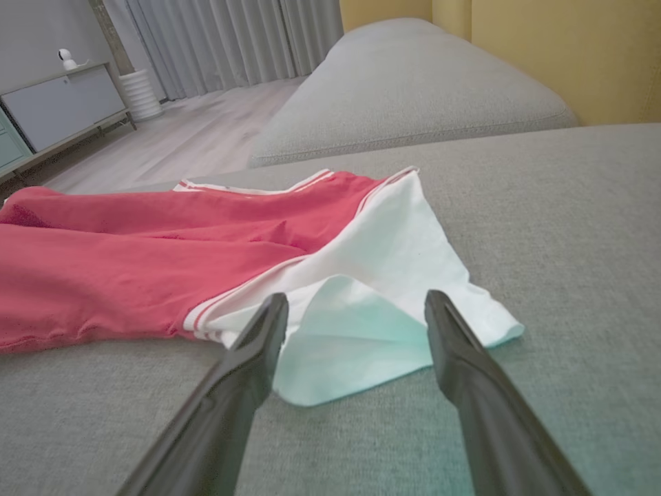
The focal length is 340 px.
What distance separates pixel [173, 174] from the camera in inches? Answer in a sentence.
Pixel [173, 174] lies at roughly 66.8 in from the camera.
How far from the camera would you say pixel [24, 107] is in inches? Answer in a sentence.
From the viewpoint of this photo, pixel [24, 107] is 77.9 in away.
Distance of pixel [478, 79] from the lens in inches? Answer in a sentence.
Looking through the camera, pixel [478, 79] is about 24.4 in away.
